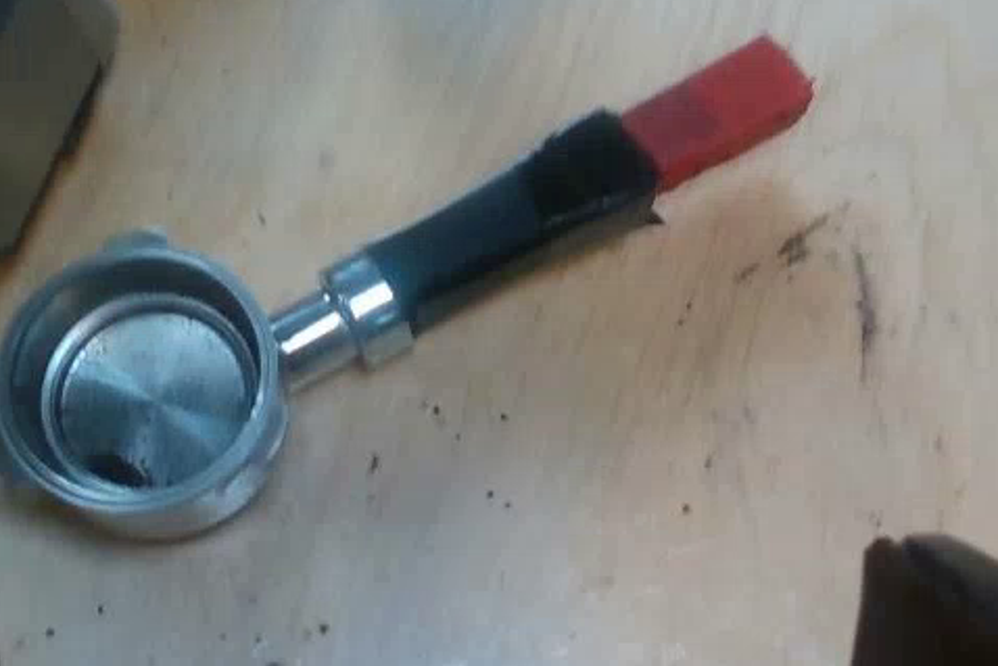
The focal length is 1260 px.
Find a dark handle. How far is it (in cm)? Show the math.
Pixel: (587, 182)
Endpoints: (395, 296), (643, 154)
Apparent size = sqrt((643 - 395)^2 + (296 - 154)^2) = 286 px
Real size: about 6.9 cm
Distance from the camera = focal length * real size / apparent size = 1260 * 6.9 / 286 = 30.4 cm
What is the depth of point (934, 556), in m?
0.110
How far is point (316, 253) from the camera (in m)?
0.320
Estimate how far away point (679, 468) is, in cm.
29.9
